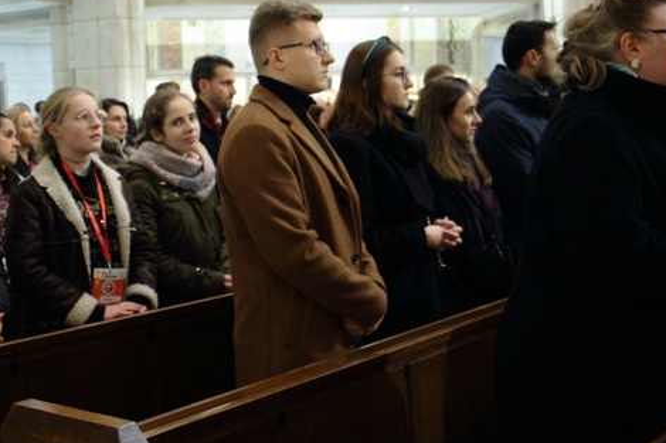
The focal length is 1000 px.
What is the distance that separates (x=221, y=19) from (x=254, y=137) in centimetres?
1668

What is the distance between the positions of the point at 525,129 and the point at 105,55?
13.2 metres

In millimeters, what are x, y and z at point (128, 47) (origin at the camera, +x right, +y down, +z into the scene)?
(-3374, -2873, 16303)

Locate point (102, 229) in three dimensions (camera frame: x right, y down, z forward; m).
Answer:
(-0.88, 0.03, 3.80)

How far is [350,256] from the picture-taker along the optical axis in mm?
2964

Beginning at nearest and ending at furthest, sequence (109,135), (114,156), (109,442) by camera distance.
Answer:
1. (109,442)
2. (114,156)
3. (109,135)

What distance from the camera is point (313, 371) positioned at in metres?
2.65

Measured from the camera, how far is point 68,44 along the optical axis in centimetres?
1660

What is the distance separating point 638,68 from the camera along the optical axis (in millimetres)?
2467

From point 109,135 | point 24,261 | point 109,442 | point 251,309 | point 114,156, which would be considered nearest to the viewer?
point 109,442

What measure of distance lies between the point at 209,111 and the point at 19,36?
15131mm

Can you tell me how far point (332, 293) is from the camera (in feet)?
9.14

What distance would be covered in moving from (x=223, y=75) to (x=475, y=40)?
16.9 metres

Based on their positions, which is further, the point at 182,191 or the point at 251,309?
the point at 182,191

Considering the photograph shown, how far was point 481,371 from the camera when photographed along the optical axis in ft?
11.1

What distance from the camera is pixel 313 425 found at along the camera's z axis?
2602mm

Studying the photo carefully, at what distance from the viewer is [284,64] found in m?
2.95

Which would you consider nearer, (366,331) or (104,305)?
(366,331)

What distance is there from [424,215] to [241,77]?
637 inches

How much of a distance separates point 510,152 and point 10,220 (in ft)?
6.32

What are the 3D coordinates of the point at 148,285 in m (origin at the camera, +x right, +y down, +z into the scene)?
(-0.73, 0.25, 3.90)

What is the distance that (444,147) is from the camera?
3.97 m

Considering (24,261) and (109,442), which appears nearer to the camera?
(109,442)
